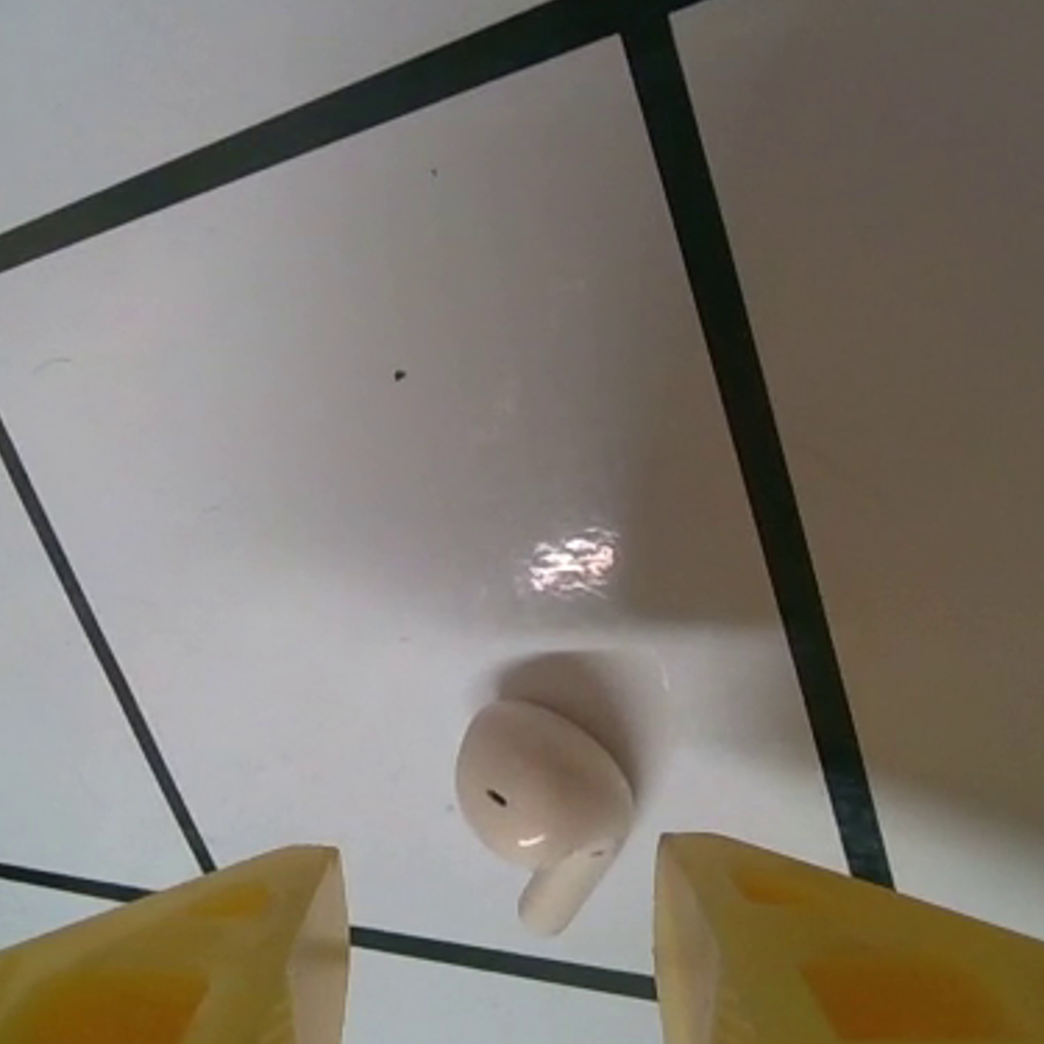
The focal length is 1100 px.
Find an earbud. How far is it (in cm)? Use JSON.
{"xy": [544, 794], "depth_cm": 10.8}
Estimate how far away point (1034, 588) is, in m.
0.084
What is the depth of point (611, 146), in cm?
8.6
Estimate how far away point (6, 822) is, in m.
0.193
